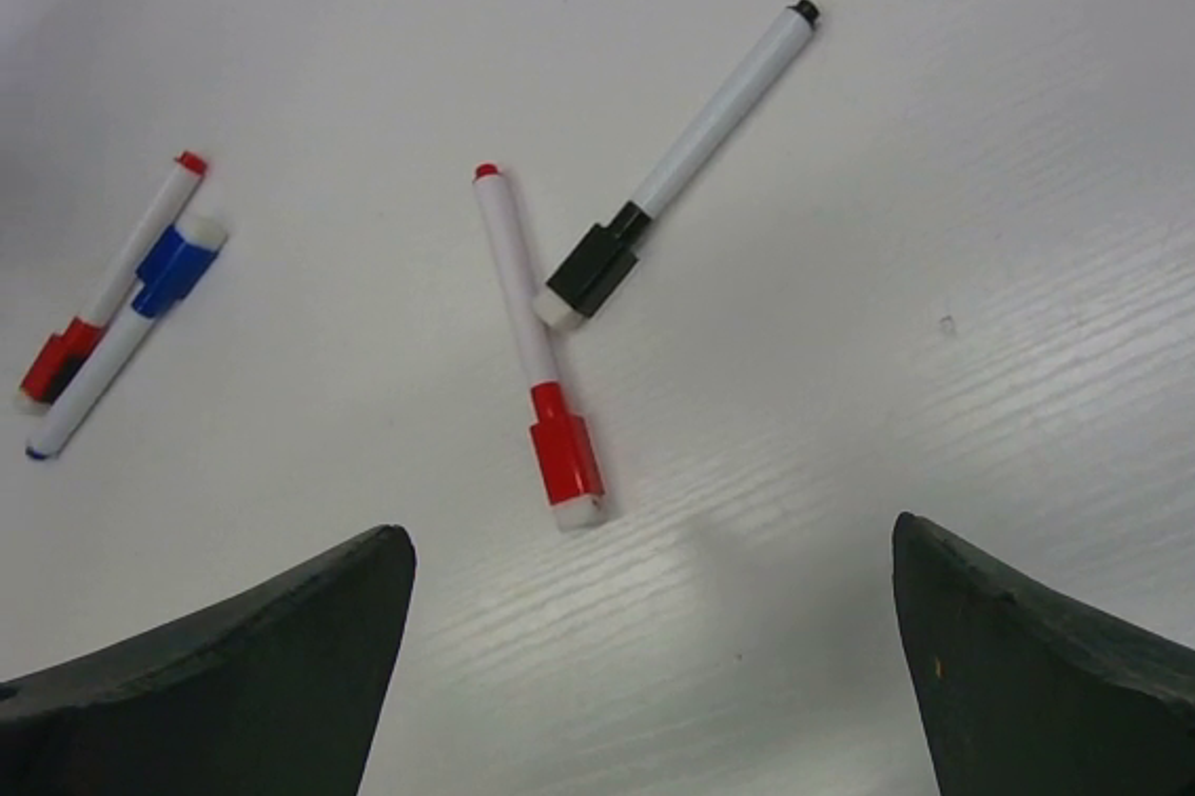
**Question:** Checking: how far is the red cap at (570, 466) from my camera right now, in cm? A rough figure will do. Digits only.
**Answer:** 23

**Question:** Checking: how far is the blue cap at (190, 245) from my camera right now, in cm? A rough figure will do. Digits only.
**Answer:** 28

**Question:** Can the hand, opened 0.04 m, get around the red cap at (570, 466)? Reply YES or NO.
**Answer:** YES

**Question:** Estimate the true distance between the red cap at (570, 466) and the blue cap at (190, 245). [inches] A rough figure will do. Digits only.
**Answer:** 6

